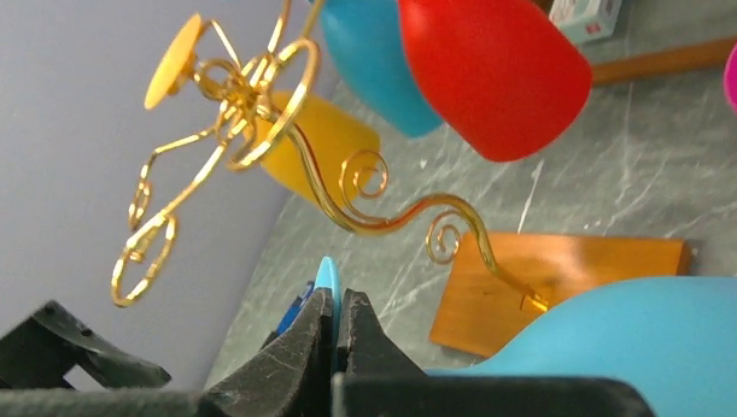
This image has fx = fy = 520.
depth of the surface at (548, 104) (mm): 289
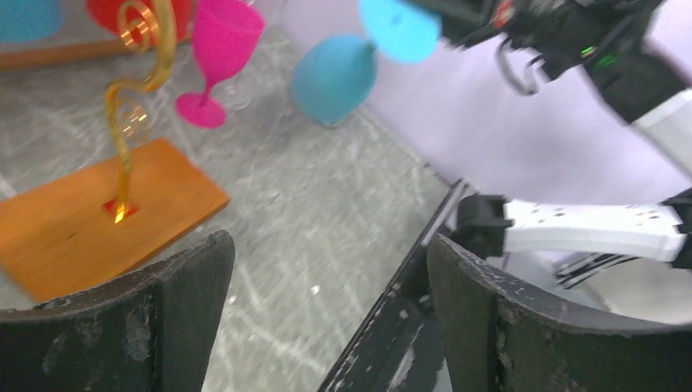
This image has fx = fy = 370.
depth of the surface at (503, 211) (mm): 501
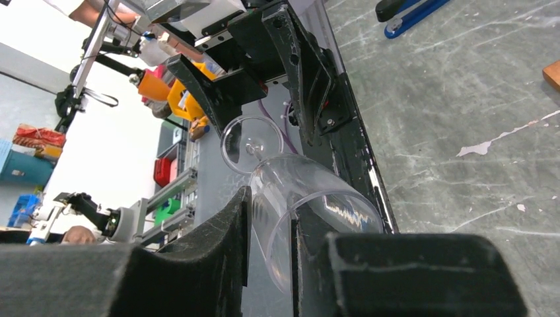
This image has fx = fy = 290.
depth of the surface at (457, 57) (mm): 409
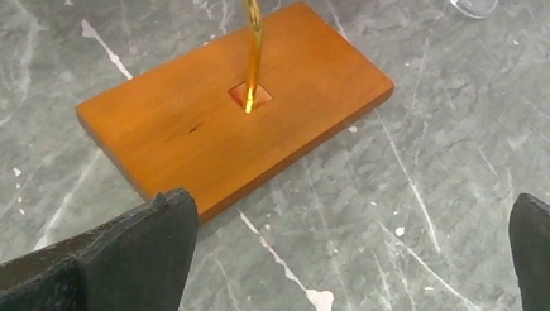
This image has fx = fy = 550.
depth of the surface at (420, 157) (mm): 433
